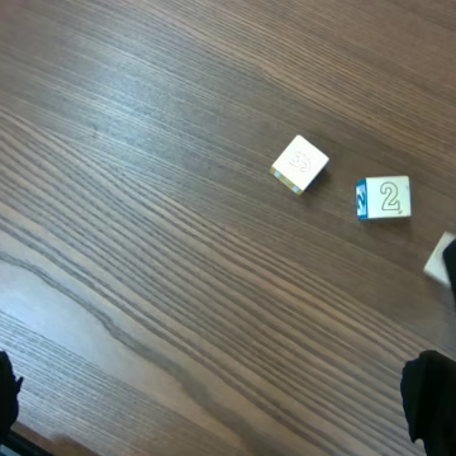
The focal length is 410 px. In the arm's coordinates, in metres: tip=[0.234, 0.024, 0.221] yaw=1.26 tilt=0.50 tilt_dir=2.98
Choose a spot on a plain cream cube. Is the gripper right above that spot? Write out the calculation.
Plain cream cube: pixel (299, 164)
Where the gripper would land: (237, 284)
Offset right in the image ≈ 0.044 m
Offset up in the image ≈ 0.090 m
Image right, in the arm's axes = (cos(yaw), sin(yaw)) = (cos(1.26), sin(1.26)) = (0.306, 0.952)
Image up, in the arm's axes = (-sin(yaw), cos(yaw)) = (-0.952, 0.306)
Move = offset right × image right + offset up × image up = 0.044 × (0.306, 0.952) + 0.090 × (-0.952, 0.306) = (-0.072, 0.069) m
New position = tip + move = (0.234, 0.024) + (-0.072, 0.069) = (0.162, 0.093) m
Distance to move = √((-0.072)² + 0.069²) = 0.100 m
Lined up (within 0.02 m)? 0.100 ≥ 0.02, so no
